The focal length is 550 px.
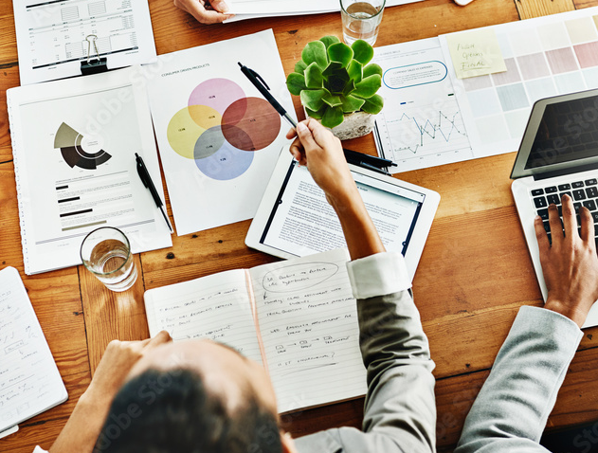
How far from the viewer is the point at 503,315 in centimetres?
96

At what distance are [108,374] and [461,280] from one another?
611 mm

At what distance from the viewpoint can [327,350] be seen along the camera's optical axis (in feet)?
3.12

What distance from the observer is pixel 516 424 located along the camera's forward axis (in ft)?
2.90

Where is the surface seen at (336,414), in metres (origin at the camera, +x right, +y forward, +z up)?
(0.06, 0.94, -0.31)

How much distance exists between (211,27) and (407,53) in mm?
411

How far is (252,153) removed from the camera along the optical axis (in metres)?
1.06

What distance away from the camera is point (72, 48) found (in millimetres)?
1146

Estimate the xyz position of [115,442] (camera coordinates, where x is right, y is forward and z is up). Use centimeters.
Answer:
(-22, 72, -26)

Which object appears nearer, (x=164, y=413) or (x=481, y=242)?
(x=164, y=413)

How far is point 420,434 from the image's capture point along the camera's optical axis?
841 millimetres

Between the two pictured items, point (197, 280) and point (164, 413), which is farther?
point (197, 280)

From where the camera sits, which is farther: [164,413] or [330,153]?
[330,153]

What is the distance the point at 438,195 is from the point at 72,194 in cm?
68

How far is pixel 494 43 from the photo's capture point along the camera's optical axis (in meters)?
1.08

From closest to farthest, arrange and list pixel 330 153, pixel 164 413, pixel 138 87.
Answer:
pixel 164 413 < pixel 330 153 < pixel 138 87

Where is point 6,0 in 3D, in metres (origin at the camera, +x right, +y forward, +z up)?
(-0.62, 1.18, 0.48)

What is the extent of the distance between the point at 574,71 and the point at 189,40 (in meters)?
0.79

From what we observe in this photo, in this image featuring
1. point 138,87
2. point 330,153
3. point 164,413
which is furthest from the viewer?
point 138,87

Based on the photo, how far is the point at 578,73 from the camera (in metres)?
1.06

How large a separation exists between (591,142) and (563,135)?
2.4 inches

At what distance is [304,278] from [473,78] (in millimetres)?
524

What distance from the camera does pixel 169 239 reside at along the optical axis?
1036 millimetres
